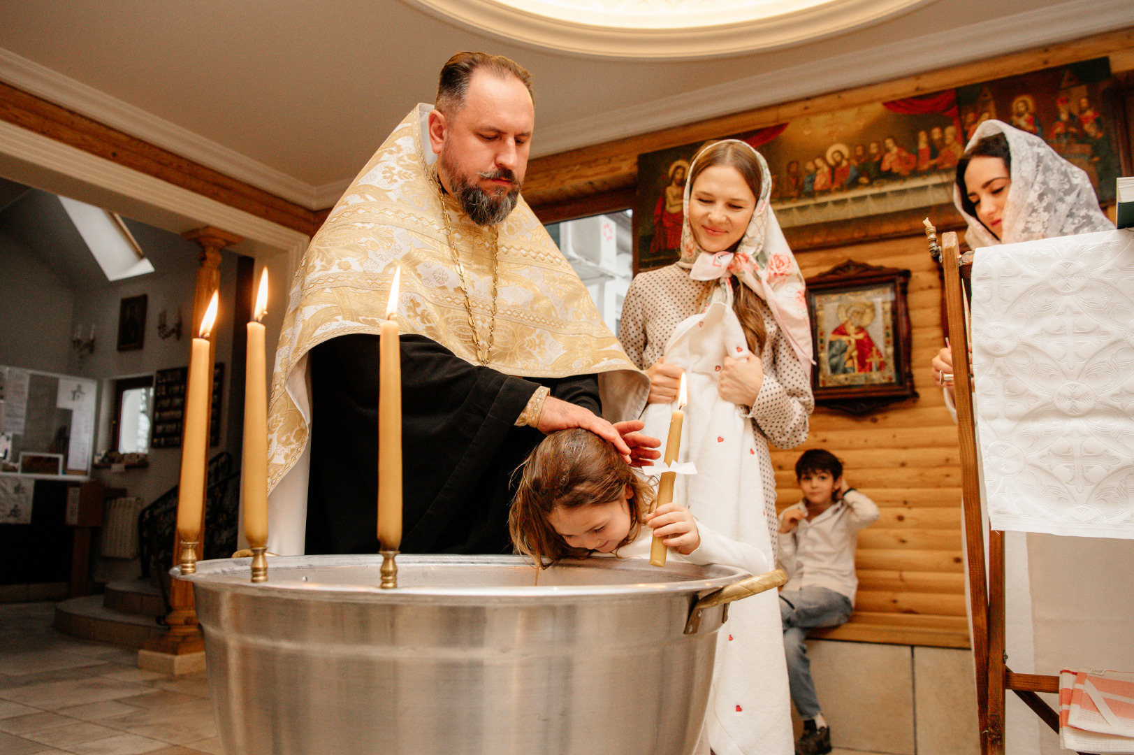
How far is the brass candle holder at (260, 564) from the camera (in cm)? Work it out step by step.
Edge pixels: (259, 547), (259, 582)
True size ≈ 3.4 cm
Size in pixels = 582 − 547 = 35 px
Focal length ≈ 760 px
Depth = focal length × true size ÷ size in pixels = 760 × 3.4 ÷ 35 = 73.8 cm
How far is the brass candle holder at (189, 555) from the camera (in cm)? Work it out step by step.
Edge pixels: (189, 541), (187, 574)
True size ≈ 3.3 cm
Size in pixels = √((189 − 187)² + (574 − 541)²) = 33 px
Depth = focal length × true size ÷ size in pixels = 760 × 3.3 ÷ 33 = 76.0 cm
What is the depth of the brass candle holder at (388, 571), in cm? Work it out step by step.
Edge pixels: (389, 550), (389, 589)
True size ≈ 3.2 cm
Size in pixels = 589 − 550 = 39 px
Depth = focal length × true size ÷ size in pixels = 760 × 3.2 ÷ 39 = 62.4 cm
